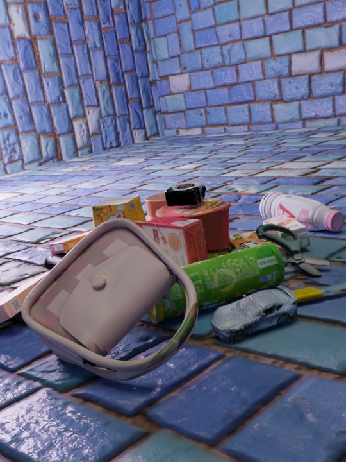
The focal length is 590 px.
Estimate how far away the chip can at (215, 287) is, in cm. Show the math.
Edges: (148, 313), (285, 269)
Real size across the line of sight ≈ 21.5 cm
Apparent size = √((285 - 148)² + (313 - 269)²) = 144 px
Depth = focal length · real size / apparent size = 590 · 21.5 / 144 = 88.1 cm
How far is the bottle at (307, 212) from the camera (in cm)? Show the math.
Edges: (260, 201), (343, 223)
Real size across the line of sight ≈ 17.7 cm
Apparent size = √((343 - 260)² + (223 - 201)²) = 86 px
Depth = focal length · real size / apparent size = 590 · 17.7 / 86 = 121.4 cm
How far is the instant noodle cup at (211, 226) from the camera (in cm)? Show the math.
Edges: (155, 215), (229, 215)
Real size across the line of sight ≈ 13.4 cm
Apparent size = 229 - 155 = 74 px
Depth = focal length · real size / apparent size = 590 · 13.4 / 74 = 106.8 cm
